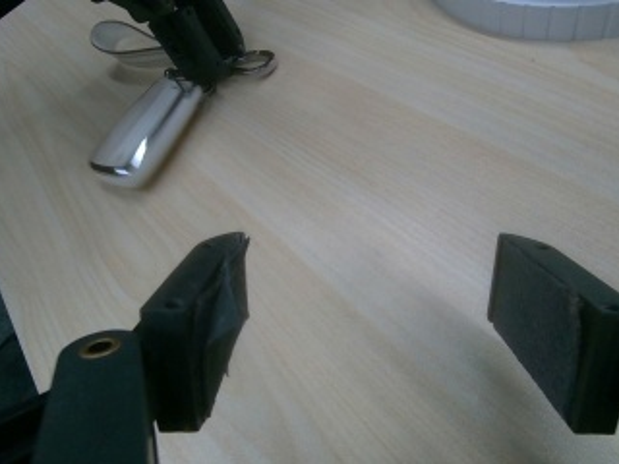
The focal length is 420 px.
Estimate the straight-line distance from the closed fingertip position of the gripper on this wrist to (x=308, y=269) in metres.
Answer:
0.053

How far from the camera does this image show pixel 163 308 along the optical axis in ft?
0.222

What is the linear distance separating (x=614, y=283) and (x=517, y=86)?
9.0 centimetres

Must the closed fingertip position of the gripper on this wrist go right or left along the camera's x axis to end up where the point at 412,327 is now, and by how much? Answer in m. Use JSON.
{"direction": "right", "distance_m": 0.020}

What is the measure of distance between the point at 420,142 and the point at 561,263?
4.07 inches

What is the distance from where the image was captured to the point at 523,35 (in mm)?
179

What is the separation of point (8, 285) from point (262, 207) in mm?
141

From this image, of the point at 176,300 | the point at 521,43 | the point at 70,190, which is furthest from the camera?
the point at 70,190

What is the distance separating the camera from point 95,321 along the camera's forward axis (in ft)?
0.613

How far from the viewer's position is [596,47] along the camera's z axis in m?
0.165

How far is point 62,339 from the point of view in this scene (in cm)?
18.8

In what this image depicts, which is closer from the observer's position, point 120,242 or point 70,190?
point 120,242

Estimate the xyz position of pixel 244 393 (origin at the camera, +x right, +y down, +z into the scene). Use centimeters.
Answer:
(-2.2, 5.6, 14.7)

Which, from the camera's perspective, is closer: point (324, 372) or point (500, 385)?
point (500, 385)

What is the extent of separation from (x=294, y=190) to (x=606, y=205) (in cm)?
11.6

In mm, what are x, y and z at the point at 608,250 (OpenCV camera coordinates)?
(94, 6, 127)

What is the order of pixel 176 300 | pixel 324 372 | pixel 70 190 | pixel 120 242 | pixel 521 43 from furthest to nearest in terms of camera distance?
pixel 70 190
pixel 120 242
pixel 521 43
pixel 324 372
pixel 176 300

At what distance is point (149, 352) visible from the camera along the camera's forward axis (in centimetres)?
6.8

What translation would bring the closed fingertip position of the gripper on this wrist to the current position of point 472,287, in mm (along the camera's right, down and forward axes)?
(40, 12, 25)

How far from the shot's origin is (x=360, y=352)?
0.140m

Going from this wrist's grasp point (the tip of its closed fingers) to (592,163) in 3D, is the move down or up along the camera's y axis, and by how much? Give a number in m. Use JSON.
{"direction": "up", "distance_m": 0.031}

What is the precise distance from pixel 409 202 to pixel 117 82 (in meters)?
0.222

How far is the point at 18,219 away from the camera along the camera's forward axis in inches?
9.61

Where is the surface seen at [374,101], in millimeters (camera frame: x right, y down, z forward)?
(30, -60, 193)

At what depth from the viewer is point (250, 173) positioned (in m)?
0.198

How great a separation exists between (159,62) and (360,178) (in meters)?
0.172

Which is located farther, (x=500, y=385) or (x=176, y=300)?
(x=500, y=385)
